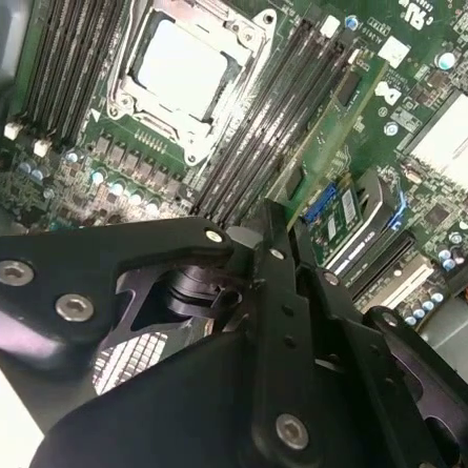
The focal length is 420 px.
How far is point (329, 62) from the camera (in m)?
0.229
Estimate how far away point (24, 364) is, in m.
0.067
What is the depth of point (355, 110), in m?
0.150
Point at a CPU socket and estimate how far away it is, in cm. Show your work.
Position in the image: (191, 60)
Opposite edges: (120, 51), (248, 93)
Span in pixels = √((248 - 120)² + (93 - 51)²) = 135 px
Actual span ≈ 7.7 cm
Depth = focal length × actual span / span in pixels = 420 × 7.7 / 135 = 24.0 cm
